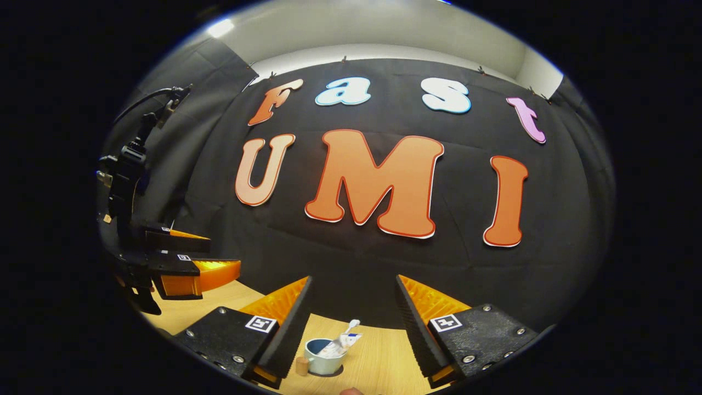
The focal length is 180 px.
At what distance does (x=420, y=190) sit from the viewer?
40.1cm

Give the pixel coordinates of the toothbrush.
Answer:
(351,325)

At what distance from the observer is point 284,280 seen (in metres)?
0.47

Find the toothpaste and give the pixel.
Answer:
(336,346)

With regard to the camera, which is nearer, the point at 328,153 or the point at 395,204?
the point at 395,204

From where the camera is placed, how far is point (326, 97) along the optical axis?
1.916 ft

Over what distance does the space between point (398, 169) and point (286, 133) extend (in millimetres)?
440

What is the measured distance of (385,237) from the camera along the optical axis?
41.0 centimetres

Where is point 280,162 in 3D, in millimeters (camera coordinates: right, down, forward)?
(-248, -156, 548)

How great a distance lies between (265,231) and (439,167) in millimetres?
558

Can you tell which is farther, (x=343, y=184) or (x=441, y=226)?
(x=343, y=184)

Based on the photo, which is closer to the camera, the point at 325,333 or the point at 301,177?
the point at 325,333

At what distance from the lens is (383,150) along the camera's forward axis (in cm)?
45.3

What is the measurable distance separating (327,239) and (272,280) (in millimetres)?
270

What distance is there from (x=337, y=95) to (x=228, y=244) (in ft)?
2.62

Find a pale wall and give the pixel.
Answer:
(384, 32)

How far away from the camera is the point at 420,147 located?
0.43 m

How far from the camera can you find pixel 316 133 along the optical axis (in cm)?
53.4

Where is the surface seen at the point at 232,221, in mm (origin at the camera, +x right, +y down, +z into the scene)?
(-480, 86, 575)

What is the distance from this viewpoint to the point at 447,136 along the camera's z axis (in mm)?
416
